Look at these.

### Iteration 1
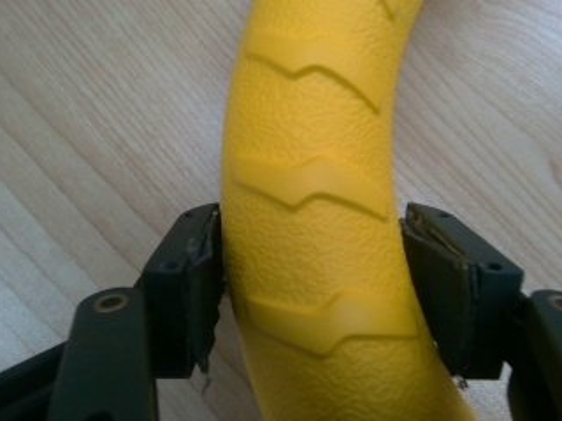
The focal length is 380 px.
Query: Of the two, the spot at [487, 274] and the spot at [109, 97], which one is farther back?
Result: the spot at [109, 97]
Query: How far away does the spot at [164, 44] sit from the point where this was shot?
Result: 12.2 cm
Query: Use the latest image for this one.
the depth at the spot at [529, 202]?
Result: 11.6 cm

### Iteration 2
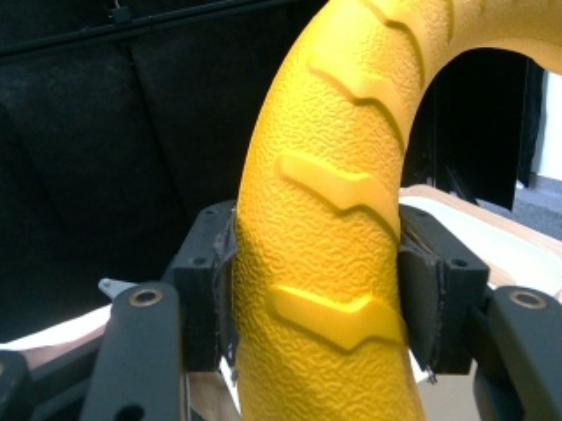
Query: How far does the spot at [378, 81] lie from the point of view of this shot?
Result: 8.5 cm
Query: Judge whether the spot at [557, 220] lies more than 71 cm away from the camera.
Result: yes
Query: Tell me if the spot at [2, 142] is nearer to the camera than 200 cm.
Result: yes

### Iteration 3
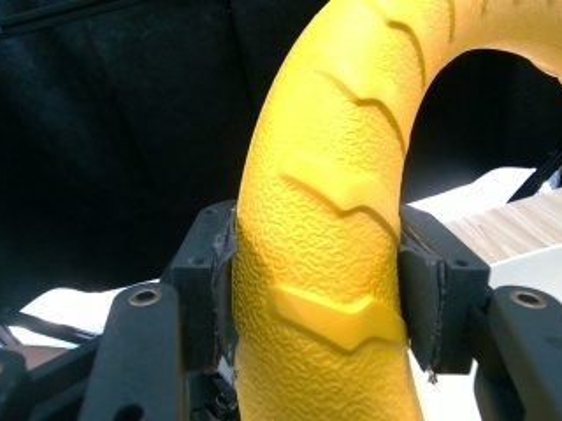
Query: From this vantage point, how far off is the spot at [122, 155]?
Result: 110.4 cm
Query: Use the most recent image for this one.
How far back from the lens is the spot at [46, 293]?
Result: 132.5 cm
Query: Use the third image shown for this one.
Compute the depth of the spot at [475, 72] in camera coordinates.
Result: 123.3 cm
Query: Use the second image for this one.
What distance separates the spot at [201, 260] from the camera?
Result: 7.8 cm
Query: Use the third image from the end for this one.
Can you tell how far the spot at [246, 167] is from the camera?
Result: 7.2 cm
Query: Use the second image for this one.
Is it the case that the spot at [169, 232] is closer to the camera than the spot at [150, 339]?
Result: no
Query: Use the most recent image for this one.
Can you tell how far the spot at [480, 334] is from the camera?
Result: 7.3 cm
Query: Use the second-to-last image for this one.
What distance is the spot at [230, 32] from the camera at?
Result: 117.8 cm
